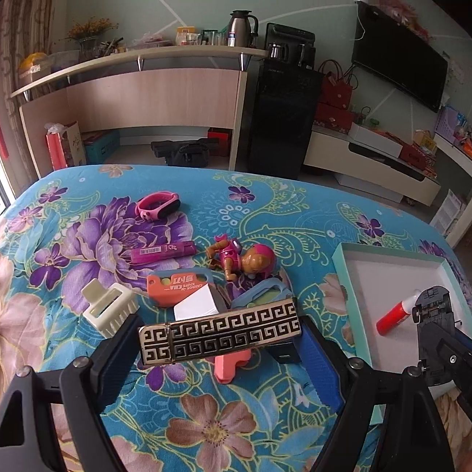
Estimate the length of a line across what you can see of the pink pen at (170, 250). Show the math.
True span ~ 8.1 cm
Endpoints: (131, 257), (196, 247)
Span in the image = sqrt((196 - 131)**2 + (257 - 247)**2) = 66 px
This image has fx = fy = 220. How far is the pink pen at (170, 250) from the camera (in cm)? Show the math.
Depth = focal length * true span / span in the image = 220 * 8.1 / 66 = 27.0 cm
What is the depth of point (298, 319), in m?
0.105
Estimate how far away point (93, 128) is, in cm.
123.5
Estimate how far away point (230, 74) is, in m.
0.975
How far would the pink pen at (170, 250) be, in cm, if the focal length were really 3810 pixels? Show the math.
Depth = focal length * true span / span in the image = 3810 * 8.1 / 66 = 467.6 cm
